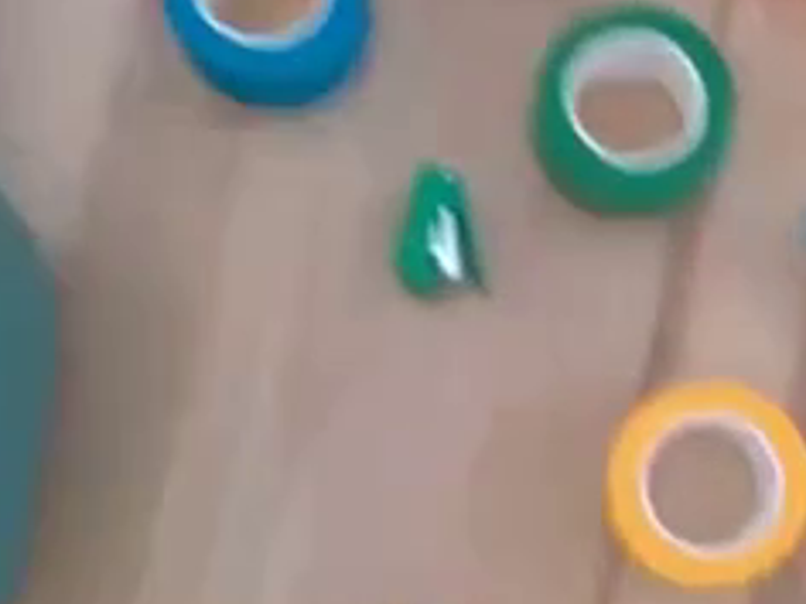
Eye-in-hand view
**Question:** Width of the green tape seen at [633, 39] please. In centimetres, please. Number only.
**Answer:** 6.1

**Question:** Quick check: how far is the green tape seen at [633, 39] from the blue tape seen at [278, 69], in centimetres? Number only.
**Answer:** 10.9

